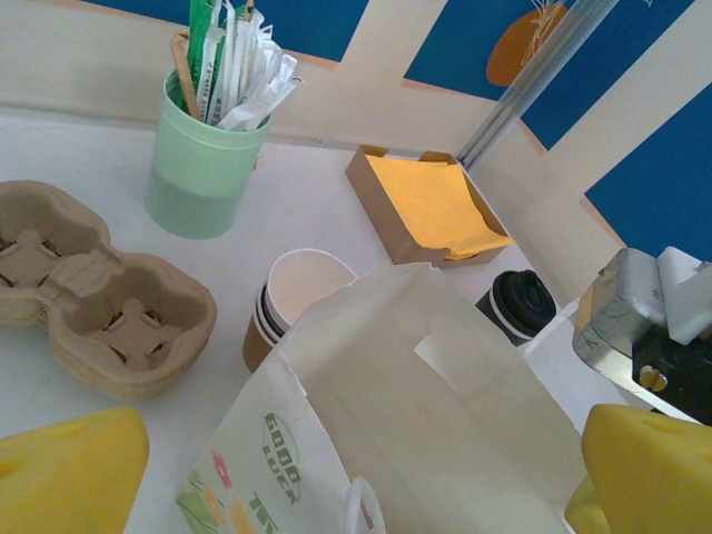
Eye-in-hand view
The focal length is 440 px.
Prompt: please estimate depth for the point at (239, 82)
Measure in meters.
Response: roughly 0.432 meters

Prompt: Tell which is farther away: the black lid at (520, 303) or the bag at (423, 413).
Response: the black lid

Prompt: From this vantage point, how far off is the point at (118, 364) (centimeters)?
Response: roughly 31.3 centimeters

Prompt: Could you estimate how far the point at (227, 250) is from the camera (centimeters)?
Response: roughly 51.4 centimeters

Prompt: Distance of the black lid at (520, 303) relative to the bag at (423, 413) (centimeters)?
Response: roughly 26.6 centimeters

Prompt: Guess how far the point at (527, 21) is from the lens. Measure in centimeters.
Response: roughly 73.2 centimeters

